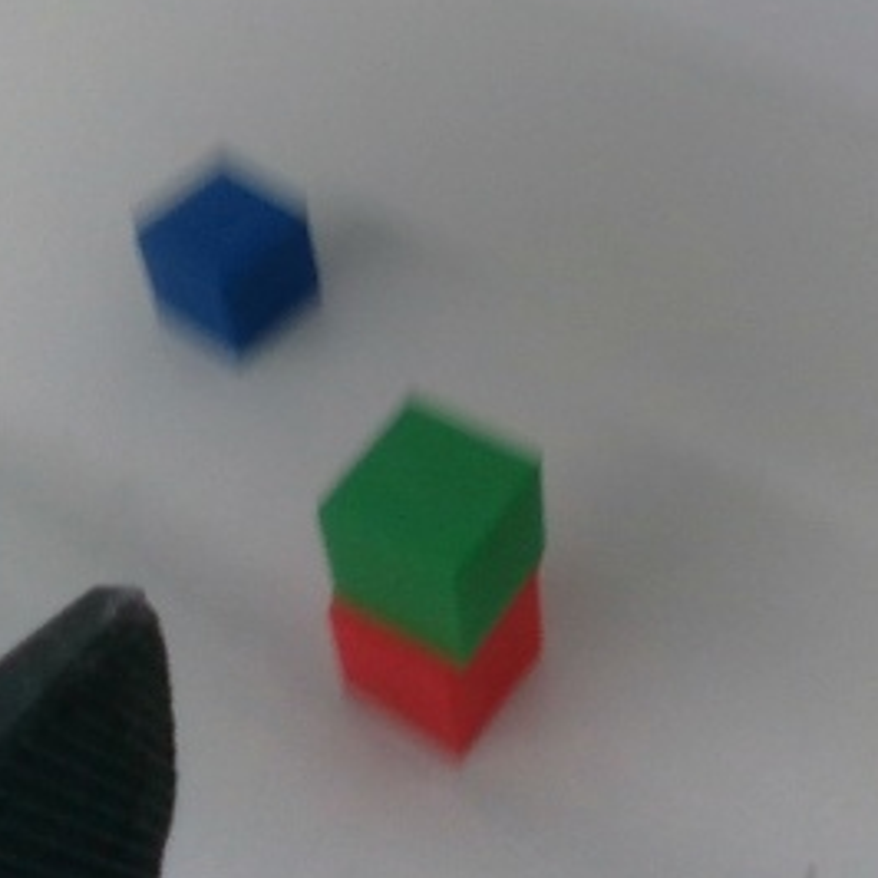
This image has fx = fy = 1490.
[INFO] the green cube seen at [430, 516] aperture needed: 6.6 centimeters
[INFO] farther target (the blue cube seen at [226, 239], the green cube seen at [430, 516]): the blue cube
